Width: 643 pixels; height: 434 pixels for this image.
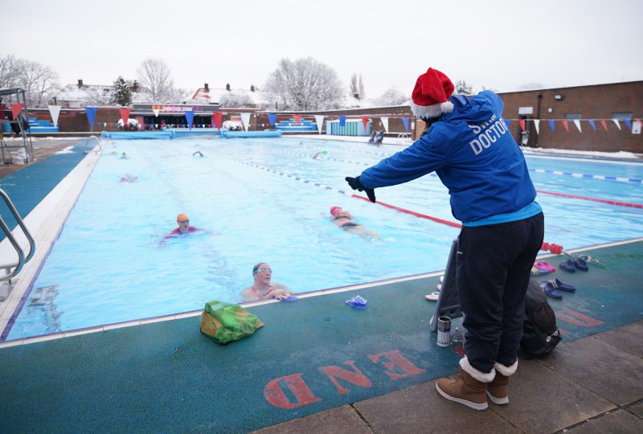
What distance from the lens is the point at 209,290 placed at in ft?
19.0

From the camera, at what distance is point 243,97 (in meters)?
73.9

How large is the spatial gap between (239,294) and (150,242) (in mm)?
2869

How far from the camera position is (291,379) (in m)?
2.58

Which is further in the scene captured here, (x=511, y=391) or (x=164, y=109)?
(x=164, y=109)

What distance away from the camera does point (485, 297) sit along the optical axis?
220cm

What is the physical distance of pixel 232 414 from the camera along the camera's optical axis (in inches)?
88.7

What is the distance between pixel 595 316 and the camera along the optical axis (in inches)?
137

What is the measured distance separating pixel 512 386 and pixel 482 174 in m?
1.35

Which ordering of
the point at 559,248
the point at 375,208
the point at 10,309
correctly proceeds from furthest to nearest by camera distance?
the point at 375,208 > the point at 559,248 > the point at 10,309

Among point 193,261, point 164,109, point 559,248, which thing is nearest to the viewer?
point 559,248

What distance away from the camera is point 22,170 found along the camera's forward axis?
13281 mm

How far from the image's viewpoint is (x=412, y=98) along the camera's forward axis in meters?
2.33

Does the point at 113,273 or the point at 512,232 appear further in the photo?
the point at 113,273

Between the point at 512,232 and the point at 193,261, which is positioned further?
the point at 193,261

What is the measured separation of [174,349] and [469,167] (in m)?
2.29

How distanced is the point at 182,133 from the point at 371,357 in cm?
3903

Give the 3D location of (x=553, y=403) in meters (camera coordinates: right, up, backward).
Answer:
(1.31, -1.05, -2.37)

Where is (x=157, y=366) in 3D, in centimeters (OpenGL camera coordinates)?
(-107, -97, -272)

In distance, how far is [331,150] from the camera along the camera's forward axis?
25609mm

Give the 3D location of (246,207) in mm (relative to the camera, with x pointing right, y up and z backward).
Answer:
(-1866, 229, -10391)

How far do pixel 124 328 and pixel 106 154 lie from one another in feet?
67.1

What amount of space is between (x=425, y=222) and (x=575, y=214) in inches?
147
